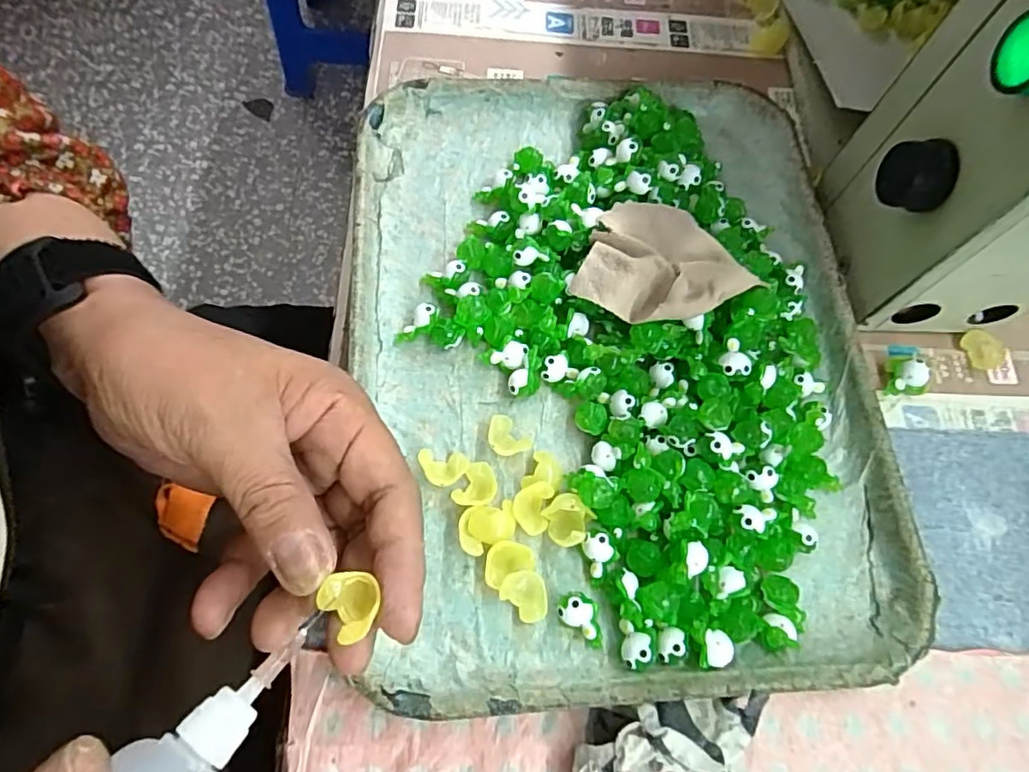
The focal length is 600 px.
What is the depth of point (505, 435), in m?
0.288
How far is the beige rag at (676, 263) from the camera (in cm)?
30.6
